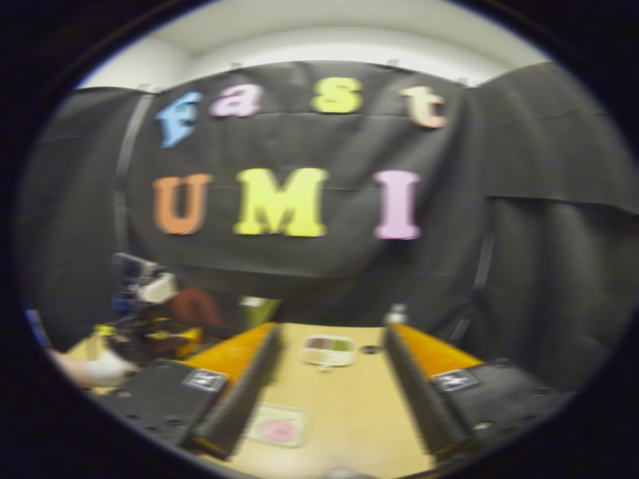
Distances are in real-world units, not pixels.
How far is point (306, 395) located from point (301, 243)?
around 584 millimeters

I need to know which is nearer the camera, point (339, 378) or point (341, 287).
point (339, 378)

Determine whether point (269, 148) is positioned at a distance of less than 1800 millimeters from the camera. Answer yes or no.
yes

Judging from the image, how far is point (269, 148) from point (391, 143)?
around 488 millimeters

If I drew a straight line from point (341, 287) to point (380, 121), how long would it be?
around 790 millimeters

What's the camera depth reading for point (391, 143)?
around 731 millimeters

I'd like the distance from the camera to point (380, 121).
around 724 millimeters

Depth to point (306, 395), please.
around 397 millimeters

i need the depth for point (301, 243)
around 790 millimeters

